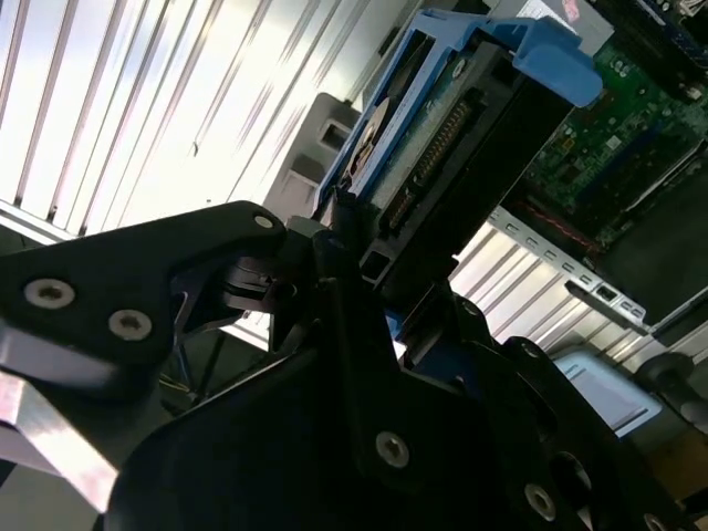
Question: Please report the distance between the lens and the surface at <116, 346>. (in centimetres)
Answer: About 6.4 cm.

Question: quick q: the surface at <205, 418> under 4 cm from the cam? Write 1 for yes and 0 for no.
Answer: 0

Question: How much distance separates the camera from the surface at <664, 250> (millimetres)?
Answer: The depth is 464 mm.

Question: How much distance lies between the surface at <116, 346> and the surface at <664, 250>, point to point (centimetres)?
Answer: About 54.5 cm, straight-line.

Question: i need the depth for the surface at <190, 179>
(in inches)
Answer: That's 20.7 in.

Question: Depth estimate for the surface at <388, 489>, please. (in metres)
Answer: 0.061 m, roughly.

